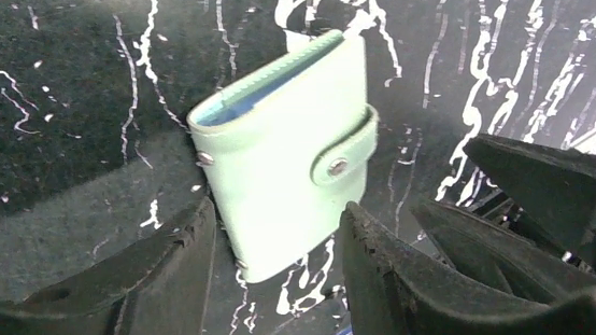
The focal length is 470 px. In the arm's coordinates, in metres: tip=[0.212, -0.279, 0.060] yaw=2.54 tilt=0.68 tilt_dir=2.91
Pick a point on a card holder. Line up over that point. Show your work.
Card holder: at (285, 126)
Going straight down, the gripper lands at: (226, 158)
Error right in the picture ≈ 0.025 m
Error up in the picture ≈ 0.004 m
Picture right, in the arm's axes = (cos(yaw), sin(yaw)) = (cos(2.54), sin(2.54)) = (-0.824, 0.566)
Picture up, in the arm's axes = (-sin(yaw), cos(yaw)) = (-0.566, -0.824)
Move = error right · picture right + error up · picture up = 0.025 · (-0.824, 0.566) + 0.004 · (-0.566, -0.824) = (-0.023, 0.011) m
Goal = tip + move = (0.212, -0.279) + (-0.023, 0.011) = (0.189, -0.268) m
Length of the move = √((-0.023)² + 0.011²) = 0.025 m
Lined up already (within 0.02 m)? 0.025 ≥ 0.02, so no
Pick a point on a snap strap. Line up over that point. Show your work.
Snap strap: at (345, 156)
Going straight down, the gripper lands at: (226, 158)
Error right in the picture ≈ 0.057 m
Error up in the picture ≈ -0.024 m
Picture right, in the arm's axes = (cos(yaw), sin(yaw)) = (cos(2.54), sin(2.54)) = (-0.824, 0.566)
Picture up, in the arm's axes = (-sin(yaw), cos(yaw)) = (-0.566, -0.824)
Move = error right · picture right + error up · picture up = 0.057 · (-0.824, 0.566) + (-0.024) · (-0.566, -0.824) = (-0.033, 0.052) m
Goal = tip + move = (0.212, -0.279) + (-0.033, 0.052) = (0.179, -0.227) m
Length of the move = √((-0.033)² + 0.052²) = 0.062 m
Lined up already (within 0.02 m)? 0.062 ≥ 0.02, so no
